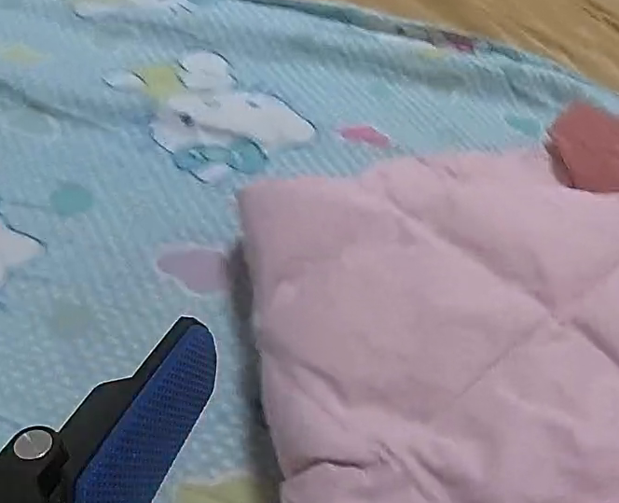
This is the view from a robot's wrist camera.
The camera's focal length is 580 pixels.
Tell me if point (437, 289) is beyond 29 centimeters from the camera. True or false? False
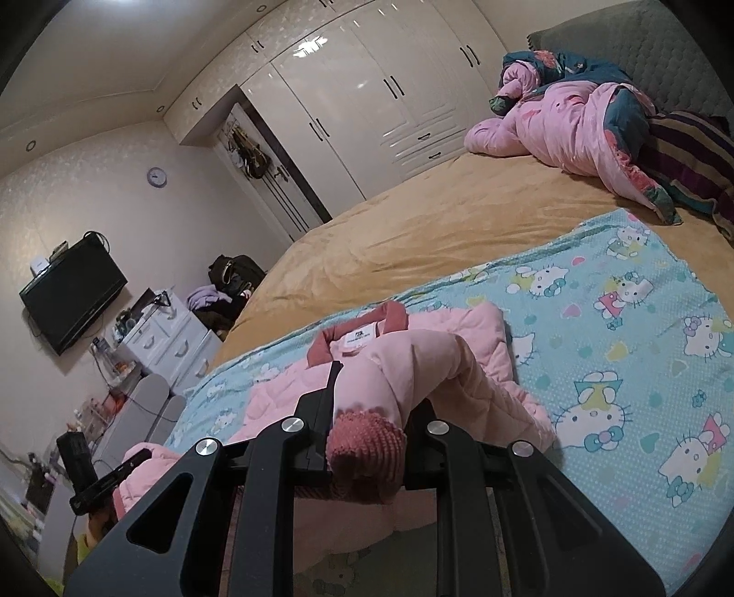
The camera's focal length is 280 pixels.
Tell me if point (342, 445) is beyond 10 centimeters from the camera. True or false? False
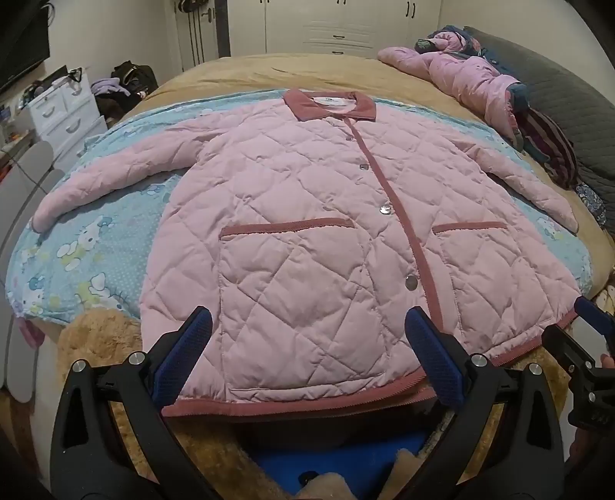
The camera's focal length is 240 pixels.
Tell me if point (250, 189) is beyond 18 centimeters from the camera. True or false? True
